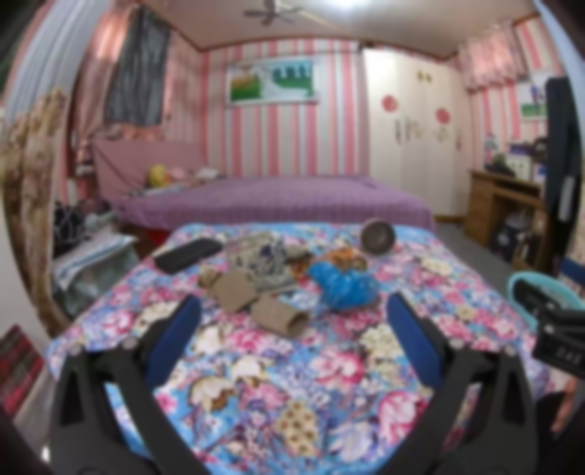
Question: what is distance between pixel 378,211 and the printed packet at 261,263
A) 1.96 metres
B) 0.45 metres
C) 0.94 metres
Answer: C

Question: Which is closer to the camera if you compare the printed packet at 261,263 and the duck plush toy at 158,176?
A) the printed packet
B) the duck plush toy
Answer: A

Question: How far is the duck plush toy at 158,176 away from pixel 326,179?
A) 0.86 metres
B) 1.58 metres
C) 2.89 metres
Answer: B

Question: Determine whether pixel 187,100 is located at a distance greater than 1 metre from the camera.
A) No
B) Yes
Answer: B

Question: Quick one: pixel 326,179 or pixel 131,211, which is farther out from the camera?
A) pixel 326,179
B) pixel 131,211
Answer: A

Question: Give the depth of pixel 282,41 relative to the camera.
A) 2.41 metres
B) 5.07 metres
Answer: A

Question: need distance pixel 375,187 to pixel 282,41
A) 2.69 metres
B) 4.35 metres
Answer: A

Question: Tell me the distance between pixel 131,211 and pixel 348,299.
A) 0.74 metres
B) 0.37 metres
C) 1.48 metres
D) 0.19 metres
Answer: C

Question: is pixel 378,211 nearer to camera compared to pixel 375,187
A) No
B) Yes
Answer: B

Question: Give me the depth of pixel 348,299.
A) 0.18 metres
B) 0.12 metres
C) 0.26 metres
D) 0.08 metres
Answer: C

